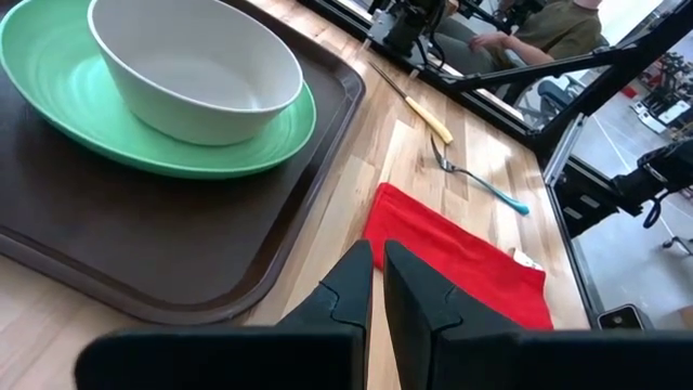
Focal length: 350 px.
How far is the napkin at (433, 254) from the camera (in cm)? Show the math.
Actual size: about 23.1 cm
Edge pixels: (368, 217), (550, 321)
Size in the image = sqrt((550 - 368)^2 + (321 - 217)^2) = 210 px
Depth = focal length * actual size / size in the image = 350 * 23.1 / 210 = 38.5 cm
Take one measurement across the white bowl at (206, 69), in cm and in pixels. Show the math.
Actual size: about 15.6 cm
Edge pixels: (109, 72), (301, 72)
Size in the image = 301 - 109 = 192 px
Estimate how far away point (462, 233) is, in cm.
41.5
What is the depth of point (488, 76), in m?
0.689
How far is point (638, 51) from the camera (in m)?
0.581
